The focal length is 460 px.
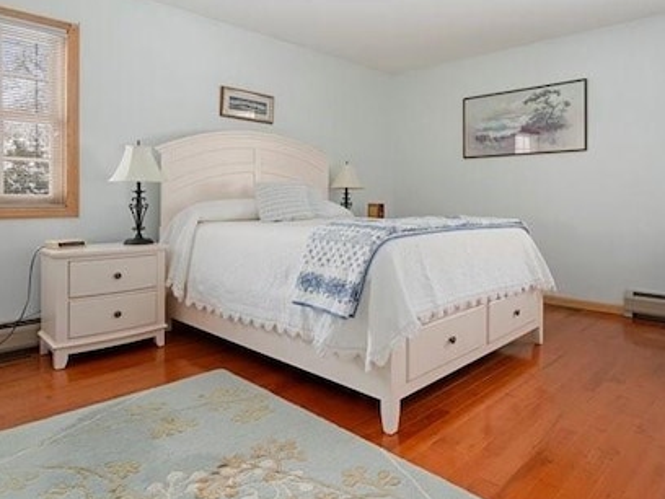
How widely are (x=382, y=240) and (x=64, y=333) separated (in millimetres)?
2012

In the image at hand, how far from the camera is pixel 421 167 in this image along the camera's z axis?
524 cm

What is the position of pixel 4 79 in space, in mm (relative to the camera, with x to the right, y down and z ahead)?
(-2091, -1114, 3083)

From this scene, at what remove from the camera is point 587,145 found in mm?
3846

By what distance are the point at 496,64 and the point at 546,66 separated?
538 millimetres

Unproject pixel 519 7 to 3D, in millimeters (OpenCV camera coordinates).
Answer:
(1470, -1901, 3290)

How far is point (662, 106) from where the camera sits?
3396 mm

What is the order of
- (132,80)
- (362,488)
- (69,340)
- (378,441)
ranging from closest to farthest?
(362,488)
(378,441)
(69,340)
(132,80)

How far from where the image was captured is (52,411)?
2.35 meters

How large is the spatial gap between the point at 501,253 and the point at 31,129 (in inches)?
124

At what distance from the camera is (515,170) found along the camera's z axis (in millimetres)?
4380

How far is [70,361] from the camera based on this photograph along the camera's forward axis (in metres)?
3.07

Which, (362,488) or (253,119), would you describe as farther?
(253,119)

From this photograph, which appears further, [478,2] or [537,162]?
[537,162]

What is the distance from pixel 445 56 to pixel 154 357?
153 inches

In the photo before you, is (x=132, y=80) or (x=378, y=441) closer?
(x=378, y=441)

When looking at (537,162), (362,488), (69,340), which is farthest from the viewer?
(537,162)

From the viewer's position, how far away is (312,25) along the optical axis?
389 cm

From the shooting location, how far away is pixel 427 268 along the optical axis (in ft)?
7.05

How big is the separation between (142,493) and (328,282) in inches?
39.6

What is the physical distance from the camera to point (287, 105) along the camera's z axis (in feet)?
14.6

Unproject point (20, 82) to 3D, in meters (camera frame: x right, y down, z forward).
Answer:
(-2.03, -1.12, 3.14)

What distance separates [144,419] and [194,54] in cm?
286
